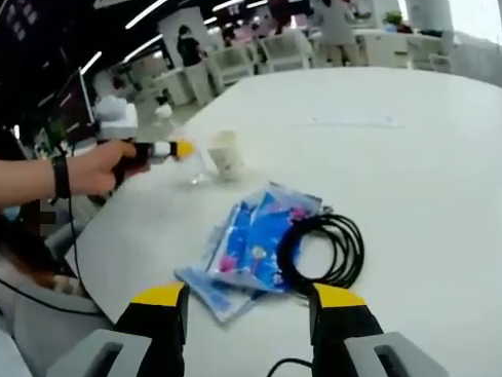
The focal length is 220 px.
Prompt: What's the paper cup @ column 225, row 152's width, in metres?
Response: 0.052 m.

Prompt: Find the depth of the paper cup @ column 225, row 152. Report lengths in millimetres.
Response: 388 mm.

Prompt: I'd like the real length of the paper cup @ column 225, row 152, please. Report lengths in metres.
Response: 0.099 m.

